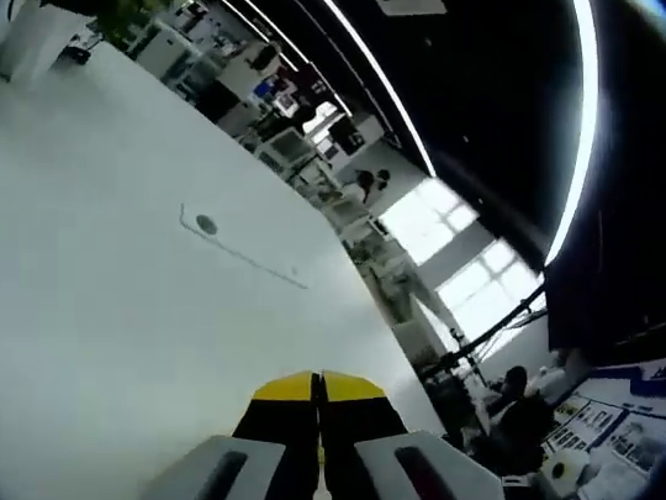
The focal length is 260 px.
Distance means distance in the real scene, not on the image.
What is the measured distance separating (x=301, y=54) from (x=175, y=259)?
22.105 ft

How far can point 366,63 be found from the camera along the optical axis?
414.5 centimetres

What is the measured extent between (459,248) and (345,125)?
3.207 m

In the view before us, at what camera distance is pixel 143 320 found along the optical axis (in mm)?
189

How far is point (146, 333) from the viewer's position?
0.183m

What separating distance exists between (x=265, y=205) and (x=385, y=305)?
4092 mm

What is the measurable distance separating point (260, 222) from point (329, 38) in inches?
219.37

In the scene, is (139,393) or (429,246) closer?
(139,393)

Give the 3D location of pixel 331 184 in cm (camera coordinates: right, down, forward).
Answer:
(-1.9, -80.6, 316.2)

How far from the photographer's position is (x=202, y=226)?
372mm

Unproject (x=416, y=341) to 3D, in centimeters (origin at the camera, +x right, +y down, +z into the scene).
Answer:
(84.6, 91.4, 243.2)

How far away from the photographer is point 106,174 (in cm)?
23.5

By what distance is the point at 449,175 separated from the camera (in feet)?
16.683

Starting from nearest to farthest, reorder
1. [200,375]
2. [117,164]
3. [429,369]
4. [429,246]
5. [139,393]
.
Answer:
1. [139,393]
2. [200,375]
3. [117,164]
4. [429,369]
5. [429,246]

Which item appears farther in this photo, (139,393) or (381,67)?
(381,67)

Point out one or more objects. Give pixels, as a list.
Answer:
- table [80,311]

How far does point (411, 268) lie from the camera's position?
4938mm

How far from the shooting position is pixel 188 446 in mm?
141
